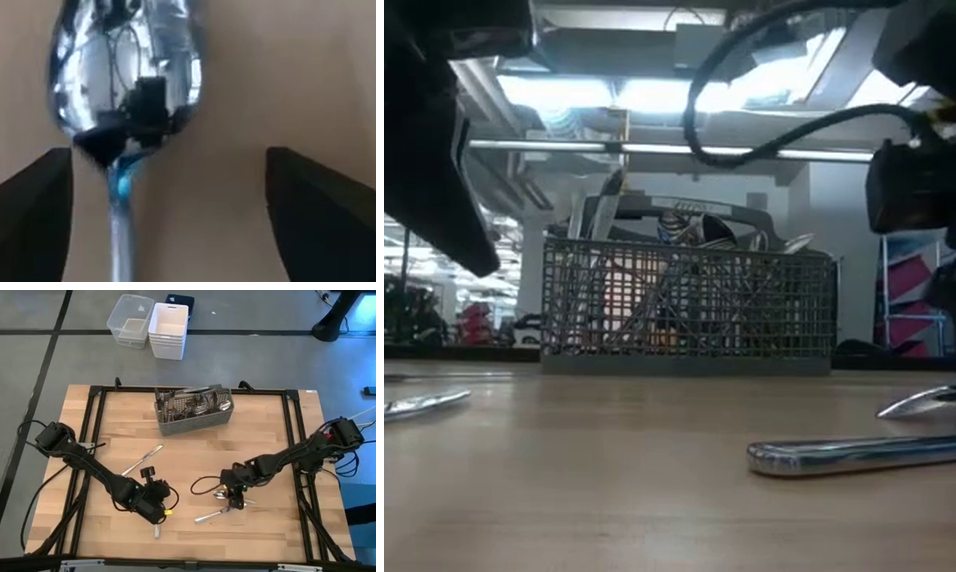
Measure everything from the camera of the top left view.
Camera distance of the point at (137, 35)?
10.4 centimetres

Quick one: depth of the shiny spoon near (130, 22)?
10.4 centimetres

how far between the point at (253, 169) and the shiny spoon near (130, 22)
4.3 centimetres

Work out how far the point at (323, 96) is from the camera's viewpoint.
11.2 centimetres

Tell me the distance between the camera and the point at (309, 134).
11.3 centimetres

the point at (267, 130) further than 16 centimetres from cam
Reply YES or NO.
NO

